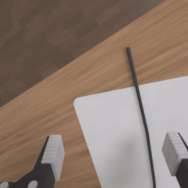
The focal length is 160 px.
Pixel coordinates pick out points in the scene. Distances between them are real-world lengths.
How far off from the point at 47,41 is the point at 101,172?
0.862 meters

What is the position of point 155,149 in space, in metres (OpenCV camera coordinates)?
(0.066, 0.059, 0.173)

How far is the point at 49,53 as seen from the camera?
3.094 feet

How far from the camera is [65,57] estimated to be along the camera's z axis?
0.922 m

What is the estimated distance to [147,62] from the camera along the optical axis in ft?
0.482

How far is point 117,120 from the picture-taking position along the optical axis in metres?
0.175

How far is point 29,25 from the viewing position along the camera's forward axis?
3.032ft

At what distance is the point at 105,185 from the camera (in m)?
0.211

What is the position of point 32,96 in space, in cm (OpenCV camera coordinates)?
(-7.2, 0.2, 19.8)

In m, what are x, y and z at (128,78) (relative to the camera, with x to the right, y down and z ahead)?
(0.034, -0.016, 0.157)

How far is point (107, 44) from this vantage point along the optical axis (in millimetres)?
153

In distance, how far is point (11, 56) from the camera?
102.5cm

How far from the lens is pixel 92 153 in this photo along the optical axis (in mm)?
200
